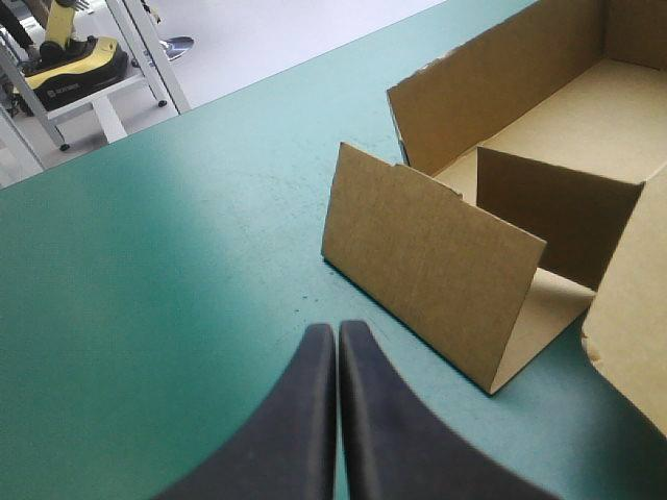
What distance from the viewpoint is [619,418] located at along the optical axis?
0.30 m

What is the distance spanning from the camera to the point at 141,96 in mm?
2717

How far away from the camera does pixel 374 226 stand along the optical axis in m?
0.40

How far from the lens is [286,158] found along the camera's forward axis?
23.71 inches

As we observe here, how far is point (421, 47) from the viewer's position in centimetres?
75.2

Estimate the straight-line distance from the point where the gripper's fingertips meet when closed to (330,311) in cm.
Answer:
29.3

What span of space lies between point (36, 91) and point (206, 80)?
2.838 ft

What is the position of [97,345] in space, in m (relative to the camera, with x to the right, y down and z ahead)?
(-0.196, 0.103, 0.440)

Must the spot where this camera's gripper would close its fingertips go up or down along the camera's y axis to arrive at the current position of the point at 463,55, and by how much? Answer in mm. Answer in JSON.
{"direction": "up", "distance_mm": 181}

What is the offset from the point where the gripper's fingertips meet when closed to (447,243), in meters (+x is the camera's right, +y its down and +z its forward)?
(0.076, -0.019, 0.219)

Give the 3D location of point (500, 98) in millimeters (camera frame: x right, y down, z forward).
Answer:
(169, -124, 512)

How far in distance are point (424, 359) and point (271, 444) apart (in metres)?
0.30

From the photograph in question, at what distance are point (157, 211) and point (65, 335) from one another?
17.0 centimetres

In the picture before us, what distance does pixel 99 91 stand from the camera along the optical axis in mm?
2665

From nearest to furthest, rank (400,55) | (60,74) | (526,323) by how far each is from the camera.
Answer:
(526,323) < (400,55) < (60,74)

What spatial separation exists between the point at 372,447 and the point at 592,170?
45.5cm

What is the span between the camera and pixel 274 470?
0.06 metres

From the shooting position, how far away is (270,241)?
1.623ft

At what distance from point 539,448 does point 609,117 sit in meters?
0.35

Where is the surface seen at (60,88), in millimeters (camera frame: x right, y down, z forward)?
(-1404, -713, 2722)

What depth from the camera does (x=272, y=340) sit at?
1.320ft

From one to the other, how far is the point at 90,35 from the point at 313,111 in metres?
2.97

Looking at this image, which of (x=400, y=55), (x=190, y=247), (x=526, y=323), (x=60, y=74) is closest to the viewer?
(x=526, y=323)

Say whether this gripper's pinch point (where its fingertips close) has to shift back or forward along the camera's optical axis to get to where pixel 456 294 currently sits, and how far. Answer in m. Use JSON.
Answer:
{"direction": "forward", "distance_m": 0.219}

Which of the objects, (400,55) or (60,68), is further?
(60,68)

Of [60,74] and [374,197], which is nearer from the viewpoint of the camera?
[374,197]

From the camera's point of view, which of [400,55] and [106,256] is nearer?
[106,256]
